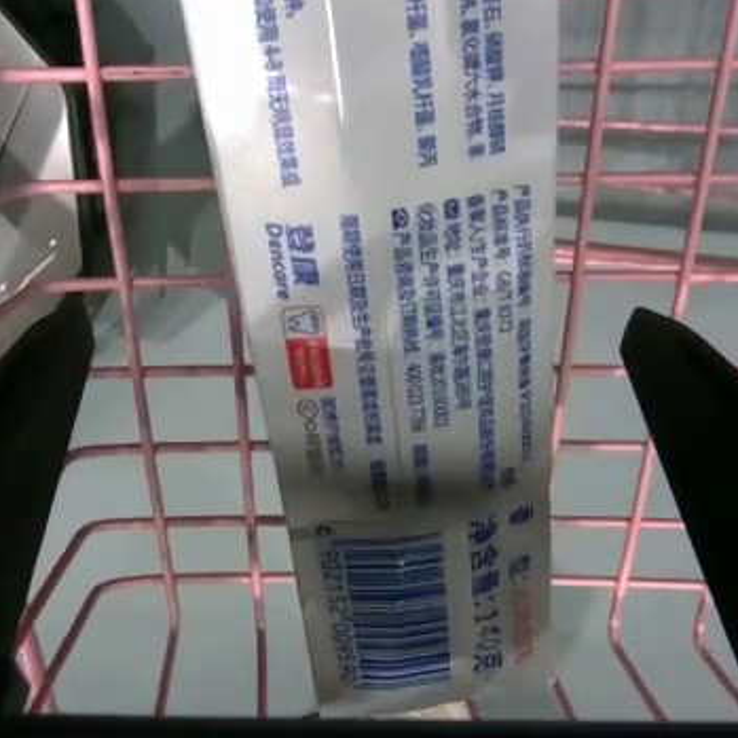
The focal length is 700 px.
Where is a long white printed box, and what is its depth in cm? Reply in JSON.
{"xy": [375, 79], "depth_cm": 7.8}
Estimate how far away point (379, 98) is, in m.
0.079
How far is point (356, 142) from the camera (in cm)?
8.0
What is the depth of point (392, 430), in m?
0.094
